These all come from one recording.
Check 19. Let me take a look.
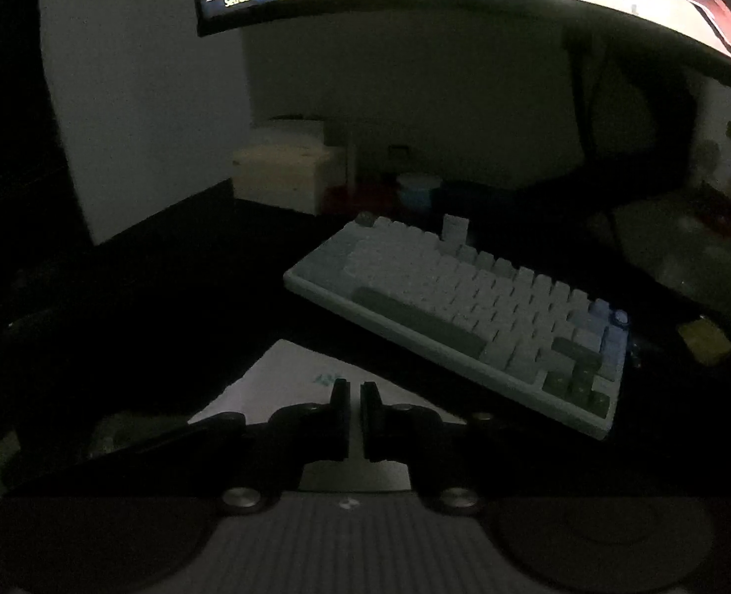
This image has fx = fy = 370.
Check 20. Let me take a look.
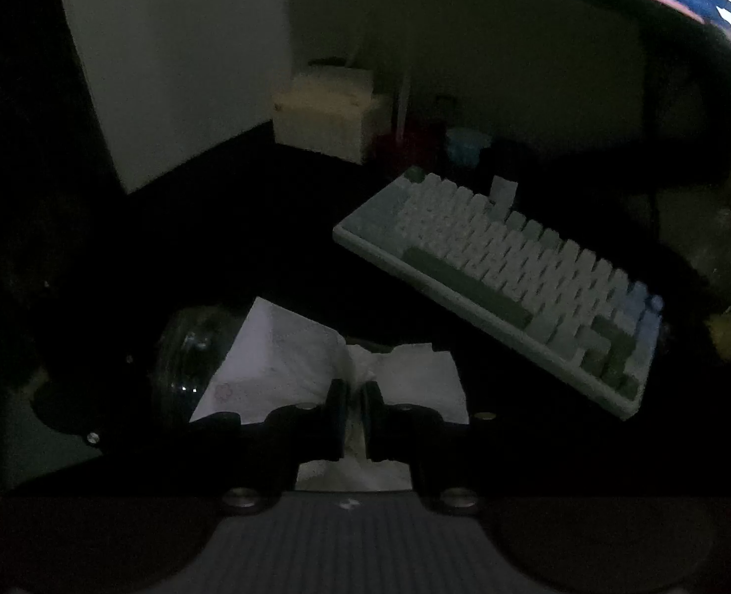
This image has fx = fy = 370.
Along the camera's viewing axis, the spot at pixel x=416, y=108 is 0.509 m out.
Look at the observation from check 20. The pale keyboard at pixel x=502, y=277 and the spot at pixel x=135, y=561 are 0.303 m apart.
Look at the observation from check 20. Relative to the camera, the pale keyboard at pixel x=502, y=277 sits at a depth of 0.293 m.
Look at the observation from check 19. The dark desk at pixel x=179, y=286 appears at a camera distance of 0.354 m.
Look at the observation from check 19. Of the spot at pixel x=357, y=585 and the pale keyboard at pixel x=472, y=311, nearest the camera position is the spot at pixel x=357, y=585.
